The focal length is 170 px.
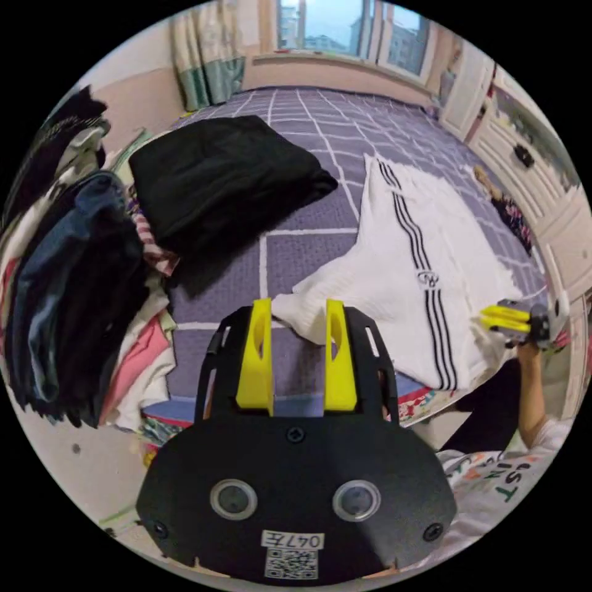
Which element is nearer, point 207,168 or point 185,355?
point 207,168

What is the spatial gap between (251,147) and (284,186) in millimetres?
77

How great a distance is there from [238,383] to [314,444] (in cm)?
4.0

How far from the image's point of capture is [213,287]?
222 mm

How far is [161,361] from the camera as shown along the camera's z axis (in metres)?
0.166

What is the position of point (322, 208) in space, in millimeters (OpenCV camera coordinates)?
(43, -160, 277)

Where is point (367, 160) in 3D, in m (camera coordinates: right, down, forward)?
(0.181, -0.363, 0.343)

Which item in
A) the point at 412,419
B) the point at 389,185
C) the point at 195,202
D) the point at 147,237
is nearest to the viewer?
the point at 195,202

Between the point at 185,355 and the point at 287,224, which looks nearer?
the point at 185,355

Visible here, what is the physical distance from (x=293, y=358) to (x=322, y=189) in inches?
11.26

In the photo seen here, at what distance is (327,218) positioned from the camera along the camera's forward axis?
10.61 inches

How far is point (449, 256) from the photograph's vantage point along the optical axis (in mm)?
276

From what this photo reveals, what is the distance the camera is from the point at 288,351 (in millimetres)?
200

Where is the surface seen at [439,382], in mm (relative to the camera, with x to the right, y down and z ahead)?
(207, 119, 186)

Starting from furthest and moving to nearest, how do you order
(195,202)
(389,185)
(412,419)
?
(389,185), (412,419), (195,202)

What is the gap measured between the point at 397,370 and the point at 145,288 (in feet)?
1.133

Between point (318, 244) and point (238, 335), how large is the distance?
0.201 m

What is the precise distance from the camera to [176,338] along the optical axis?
0.196 m

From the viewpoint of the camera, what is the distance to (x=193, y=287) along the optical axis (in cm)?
22.1

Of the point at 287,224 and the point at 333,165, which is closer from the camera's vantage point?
the point at 287,224

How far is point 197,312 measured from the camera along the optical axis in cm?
21.0

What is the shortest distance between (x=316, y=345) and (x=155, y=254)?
23.5 centimetres

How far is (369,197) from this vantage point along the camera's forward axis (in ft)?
0.973
